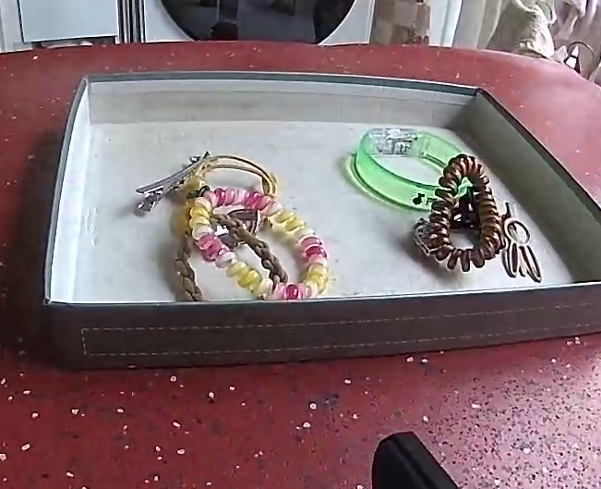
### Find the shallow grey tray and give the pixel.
(347, 332)

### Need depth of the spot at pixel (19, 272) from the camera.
Around 243 mm

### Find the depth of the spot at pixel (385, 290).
Around 266 mm

